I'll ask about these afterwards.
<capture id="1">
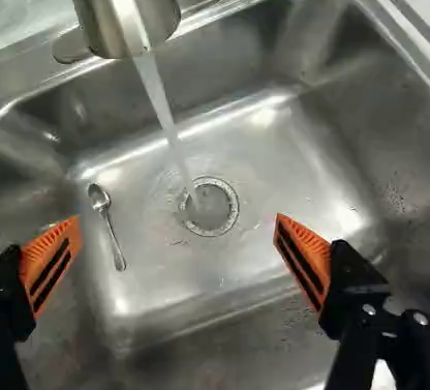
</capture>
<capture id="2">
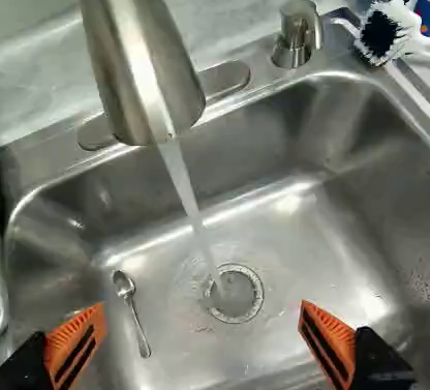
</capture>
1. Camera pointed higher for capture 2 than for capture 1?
yes
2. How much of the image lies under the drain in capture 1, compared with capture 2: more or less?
more
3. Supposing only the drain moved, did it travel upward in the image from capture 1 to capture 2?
no
